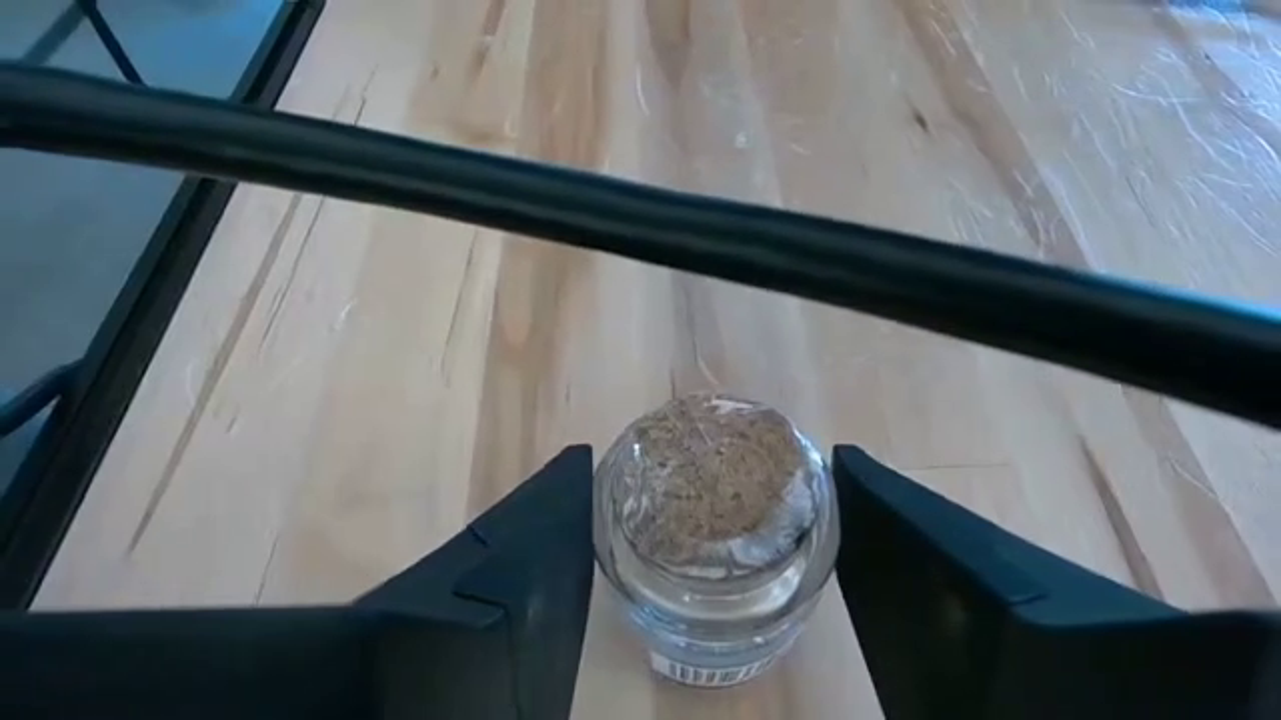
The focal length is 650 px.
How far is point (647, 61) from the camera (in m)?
0.259
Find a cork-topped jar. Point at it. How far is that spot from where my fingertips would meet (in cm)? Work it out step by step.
Where the fingertips would meet: at (715, 474), depth: about 10.9 cm
Cork-topped jar: at (717, 531), depth: about 9.4 cm
Forward = object depth - fingertip depth = 9.4 - 10.9 = -1.5 cm
Right of the fingertips: about -0.1 cm
Down from the fingertips: about 0.6 cm
Straight-line distance = sqrt(forward^2 + right^2 + down^2) = sqrt((-1.5)^2 + (-0.1)^2 + 0.6^2) = 1.6 cm
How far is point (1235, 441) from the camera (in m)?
0.159
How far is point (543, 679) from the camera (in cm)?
7.1
